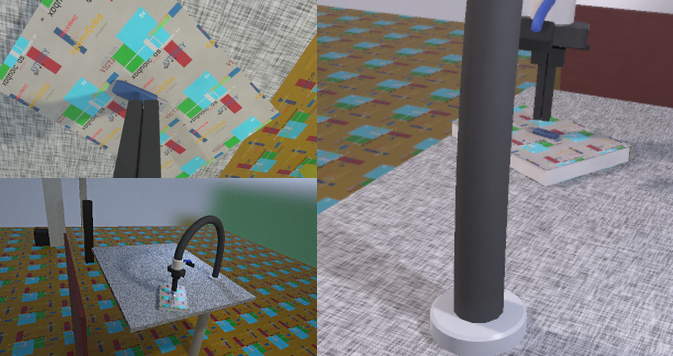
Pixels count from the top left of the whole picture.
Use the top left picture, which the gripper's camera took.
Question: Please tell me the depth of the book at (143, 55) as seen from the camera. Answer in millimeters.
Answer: 170 millimeters.

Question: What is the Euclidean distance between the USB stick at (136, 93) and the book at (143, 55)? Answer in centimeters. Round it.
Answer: 4 centimeters.

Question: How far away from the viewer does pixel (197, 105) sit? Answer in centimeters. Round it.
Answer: 20 centimeters.

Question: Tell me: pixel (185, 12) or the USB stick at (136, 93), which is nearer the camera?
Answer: Pixel (185, 12).

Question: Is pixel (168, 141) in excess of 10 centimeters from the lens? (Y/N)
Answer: Y.

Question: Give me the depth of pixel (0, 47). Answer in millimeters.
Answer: 184 millimeters.

